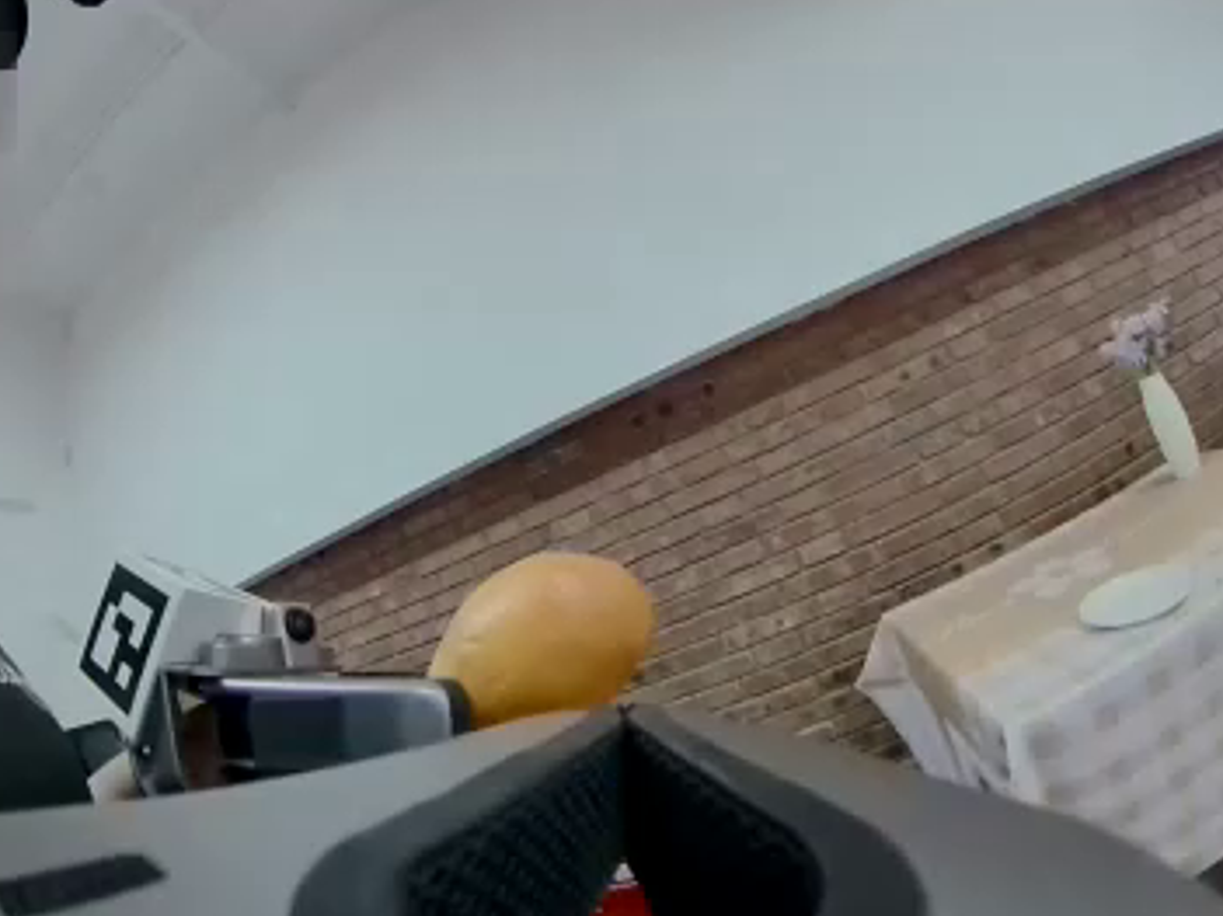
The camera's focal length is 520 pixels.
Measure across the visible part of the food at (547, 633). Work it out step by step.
True size ~ 7.8 cm
Endpoints: (437, 652), (653, 615)
Size in pixels = sqrt((653 - 437)**2 + (652 - 615)**2) = 219 px
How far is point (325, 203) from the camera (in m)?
1.490
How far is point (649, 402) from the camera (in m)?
1.339
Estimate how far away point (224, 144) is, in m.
1.657
